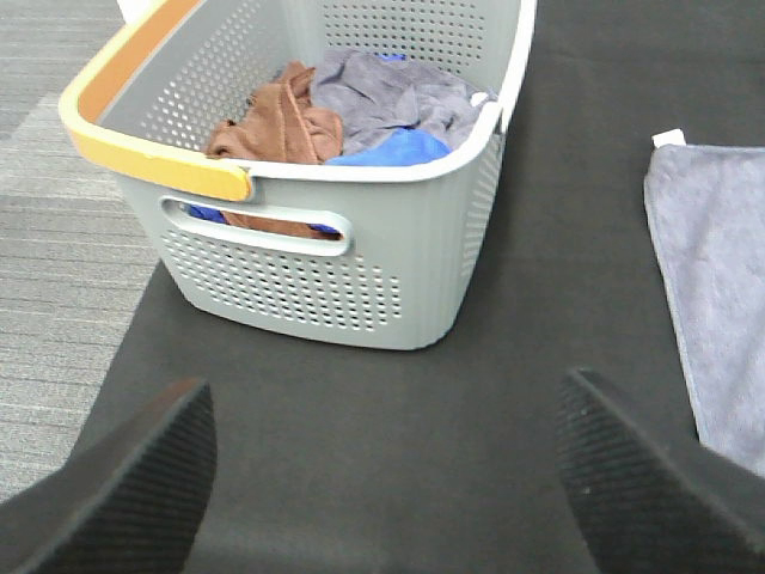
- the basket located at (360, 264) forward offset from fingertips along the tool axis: 23.4 cm
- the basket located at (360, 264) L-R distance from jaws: 0.9 cm left
